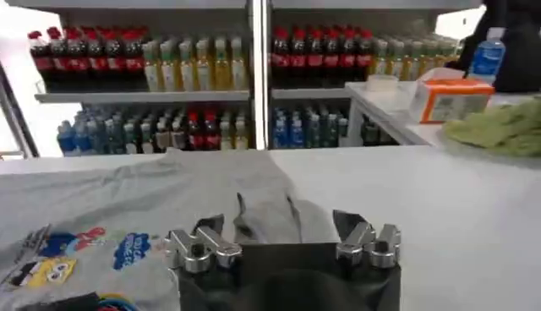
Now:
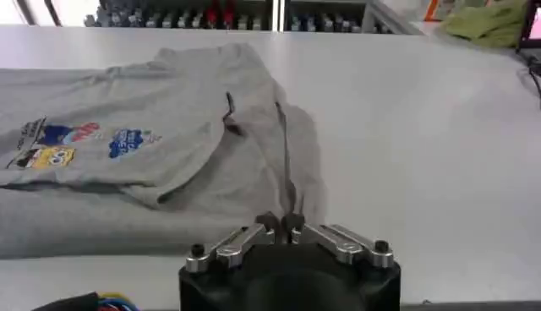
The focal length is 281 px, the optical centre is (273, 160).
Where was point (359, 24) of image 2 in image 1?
[346, 117]
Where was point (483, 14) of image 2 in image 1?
[493, 121]
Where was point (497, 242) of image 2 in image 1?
out of view
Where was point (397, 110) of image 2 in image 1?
[437, 297]
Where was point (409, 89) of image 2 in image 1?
[440, 243]
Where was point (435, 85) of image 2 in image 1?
[474, 232]
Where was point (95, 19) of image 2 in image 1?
[72, 125]
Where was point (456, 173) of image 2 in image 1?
out of view
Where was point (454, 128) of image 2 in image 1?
out of view
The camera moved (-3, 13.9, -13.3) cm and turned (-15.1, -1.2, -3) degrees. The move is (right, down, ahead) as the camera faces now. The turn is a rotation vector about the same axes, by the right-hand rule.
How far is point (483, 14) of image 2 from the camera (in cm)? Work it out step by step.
Same point in image 1: (493, 121)
Lens distortion: small
Without the rotation = (493, 121) rotated by (15.1, 1.2, 3) degrees = (523, 53)
Shift in x = 523 - 483 = 40 px
Pixels from centre = 523 - 273 = 250 px
Depth = (focal length · move right - pixels from centre · move ahead) / shift = (281 · (-3) - 250 · (-13.3)) / 40 = (-843 - (-3325)) / 40 = 2482 / 40 = 62.0 cm
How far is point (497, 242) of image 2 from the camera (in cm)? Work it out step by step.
Same point in image 1: out of view, so can't triangulate
Depth ≈ 25.3 cm
